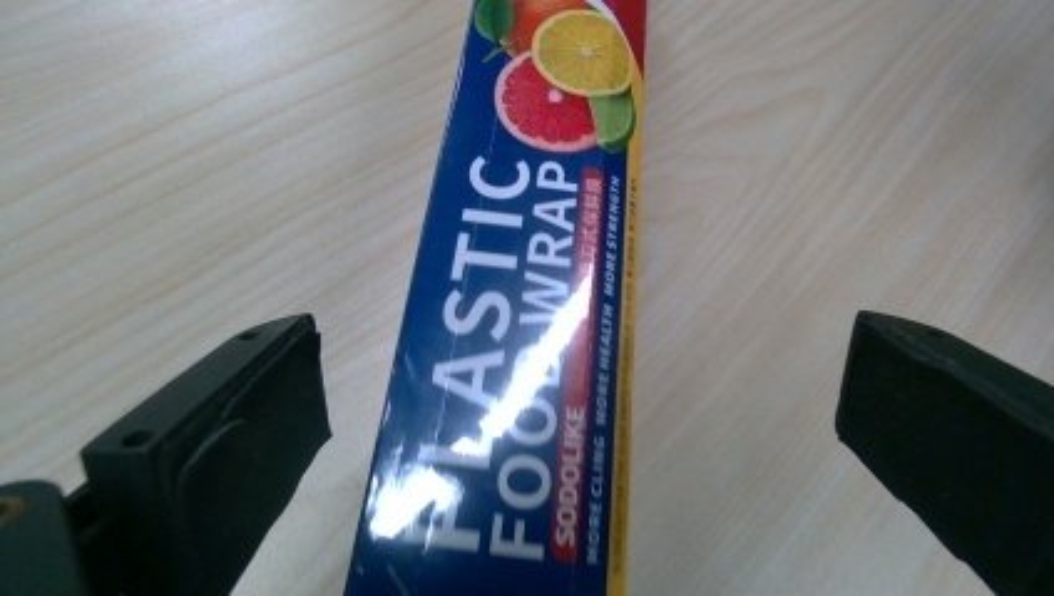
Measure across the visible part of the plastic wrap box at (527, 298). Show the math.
Real span: about 4.8 cm
Edge pixels: (408, 294), (631, 303)
Span in the image = sqrt((631 - 408)^2 + (303 - 294)^2) = 223 px
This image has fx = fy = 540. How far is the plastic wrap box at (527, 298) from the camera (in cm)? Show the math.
Distance = focal length * real span / span in the image = 540 * 4.8 / 223 = 11.6 cm
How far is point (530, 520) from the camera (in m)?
0.096
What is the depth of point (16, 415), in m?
0.138
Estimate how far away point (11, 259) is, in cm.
15.2
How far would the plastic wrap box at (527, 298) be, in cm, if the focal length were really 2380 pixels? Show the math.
Distance = focal length * real span / span in the image = 2380 * 4.8 / 223 = 51.2 cm
